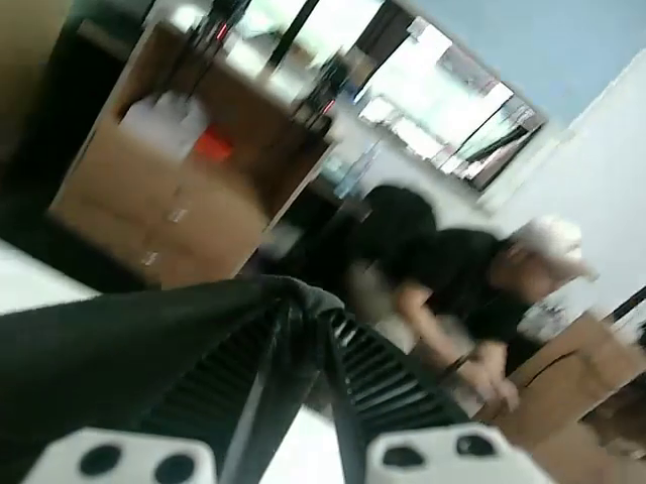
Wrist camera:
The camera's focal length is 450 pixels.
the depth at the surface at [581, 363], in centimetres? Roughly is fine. 150
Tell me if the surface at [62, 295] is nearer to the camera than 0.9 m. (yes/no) yes
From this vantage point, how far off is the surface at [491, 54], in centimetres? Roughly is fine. 225
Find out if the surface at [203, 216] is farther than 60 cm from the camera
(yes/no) yes
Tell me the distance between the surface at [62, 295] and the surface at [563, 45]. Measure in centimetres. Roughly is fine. 243
